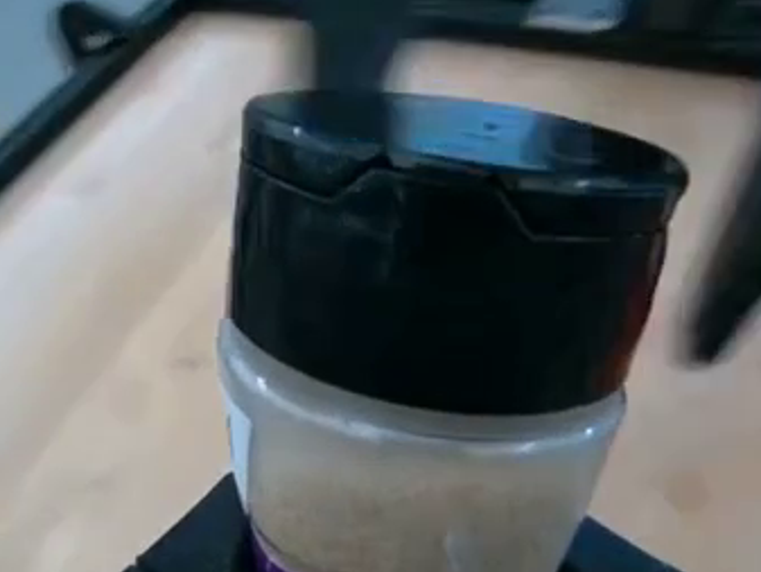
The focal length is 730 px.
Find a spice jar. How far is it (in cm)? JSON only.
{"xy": [450, 240], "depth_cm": 6.1}
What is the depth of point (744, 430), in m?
0.308
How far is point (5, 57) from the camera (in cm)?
233.2
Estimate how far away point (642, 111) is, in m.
0.444
